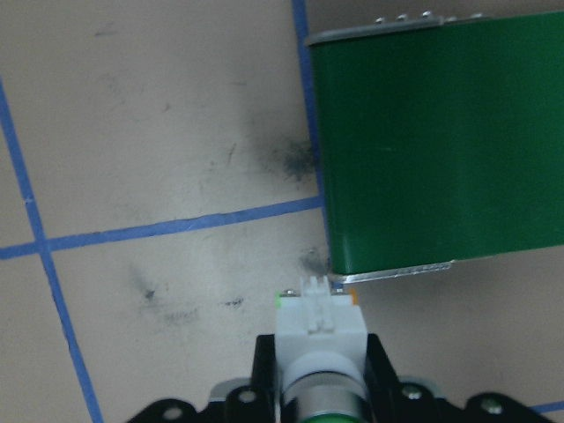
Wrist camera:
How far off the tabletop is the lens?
Approx. 33 centimetres.
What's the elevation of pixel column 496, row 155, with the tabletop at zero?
Approx. 7 centimetres.
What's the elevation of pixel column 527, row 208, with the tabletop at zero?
Approx. 7 centimetres.
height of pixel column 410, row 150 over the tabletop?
Approx. 7 centimetres.
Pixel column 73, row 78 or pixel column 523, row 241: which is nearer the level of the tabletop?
Pixel column 73, row 78.
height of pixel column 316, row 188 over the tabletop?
Approx. 0 centimetres.
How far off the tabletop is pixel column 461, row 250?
Approx. 7 centimetres.
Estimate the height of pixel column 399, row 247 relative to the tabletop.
Approx. 7 centimetres.
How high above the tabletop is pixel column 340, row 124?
Approx. 7 centimetres.
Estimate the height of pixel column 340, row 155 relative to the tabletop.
Approx. 7 centimetres.
